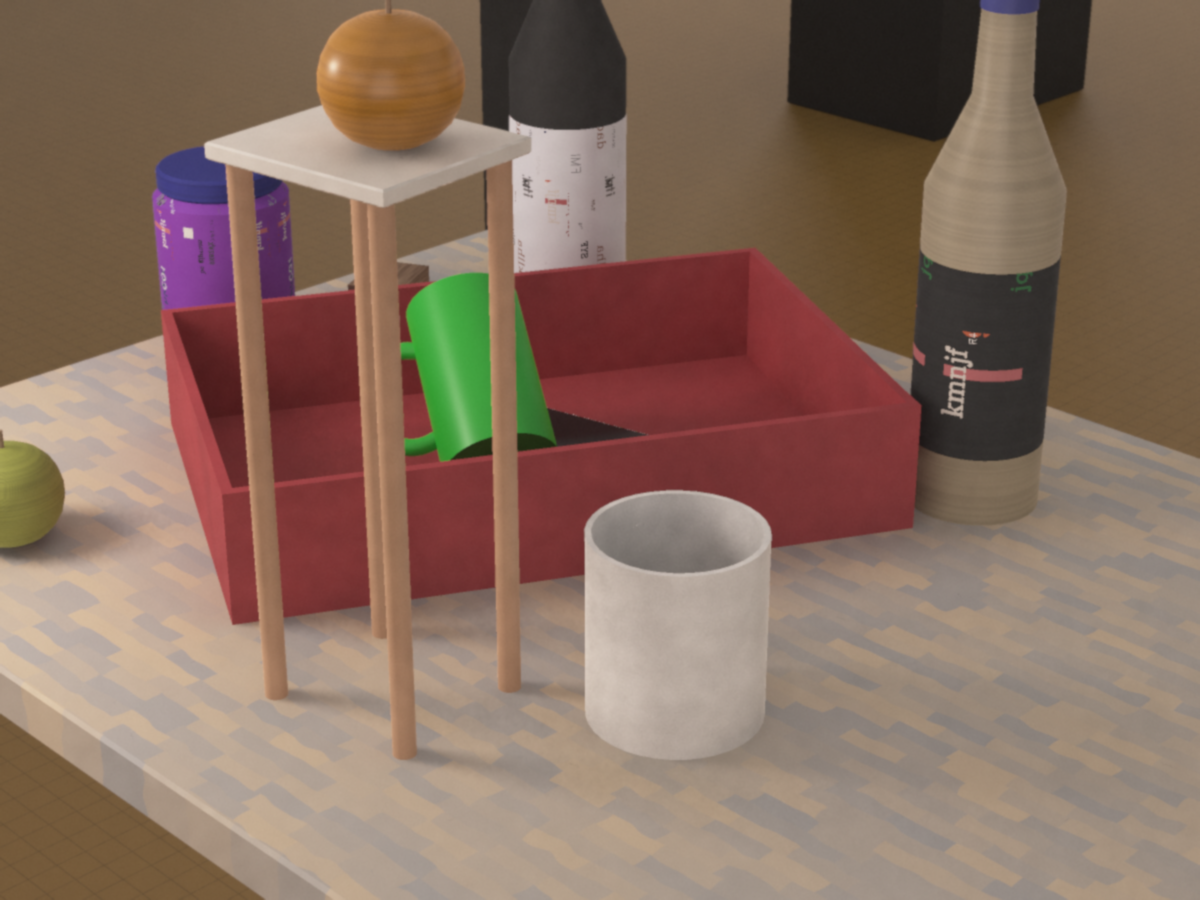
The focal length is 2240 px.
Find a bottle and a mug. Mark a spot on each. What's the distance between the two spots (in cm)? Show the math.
Bottle: pixel (988, 288), depth: about 119.2 cm
Mug: pixel (676, 628), depth: about 100.7 cm
Offset across the image: about 24.0 cm
Depth offset = 119.2 - 100.7 = 18.5 cm
Straight-line distance = sqrt(offset across the image^2 + depth offset^2) = sqrt(24.0^2 + 18.5^2) = 30.3 cm
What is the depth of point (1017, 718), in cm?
107.0
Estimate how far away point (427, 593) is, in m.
1.176
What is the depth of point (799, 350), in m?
1.371
